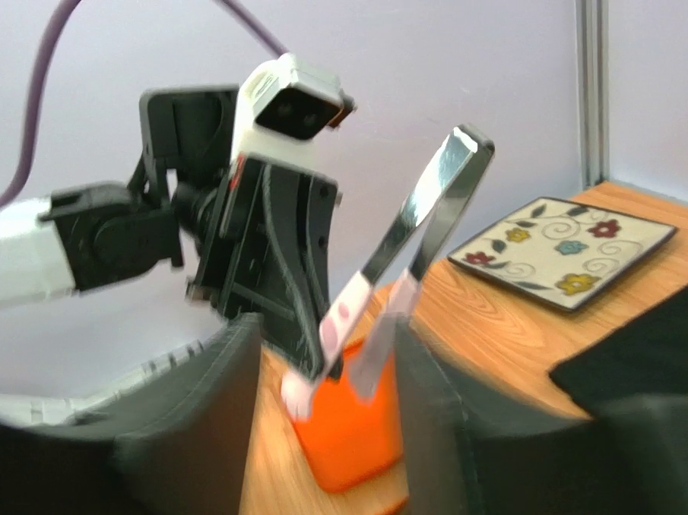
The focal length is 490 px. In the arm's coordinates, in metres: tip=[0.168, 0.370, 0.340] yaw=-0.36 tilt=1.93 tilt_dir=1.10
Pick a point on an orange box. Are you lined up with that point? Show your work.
Orange box: at (349, 435)
Going straight down, the gripper lands: below the image
Error right in the image: about -0.066 m
Error up in the image: about 0.247 m
Image right, in the arm's axes = (cos(yaw), sin(yaw)) = (cos(-0.36), sin(-0.36)) = (0.936, -0.352)
Image up, in the arm's axes = (-sin(yaw), cos(yaw)) = (0.352, 0.936)
Move = error right * image right + error up * image up = -0.066 * (0.936, -0.352) + 0.247 * (0.352, 0.936) = (0.025, 0.254) m
Target = tip + move = (0.168, 0.370) + (0.025, 0.254) = (0.193, 0.624) m
Length of the move = sqrt(0.025^2 + 0.254^2) = 0.255 m
Lined up (within 0.02 m)? 0.255 >= 0.02, so no
